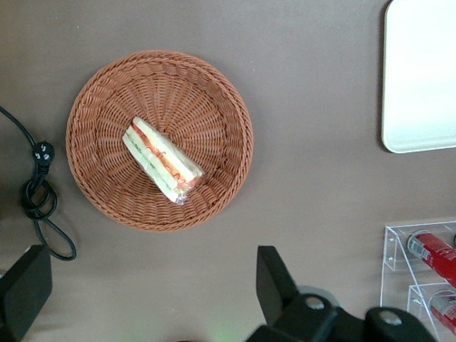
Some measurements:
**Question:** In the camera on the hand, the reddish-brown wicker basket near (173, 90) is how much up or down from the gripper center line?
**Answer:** Up by 61 millimeters

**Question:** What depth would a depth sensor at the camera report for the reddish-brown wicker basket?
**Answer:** 569 millimeters

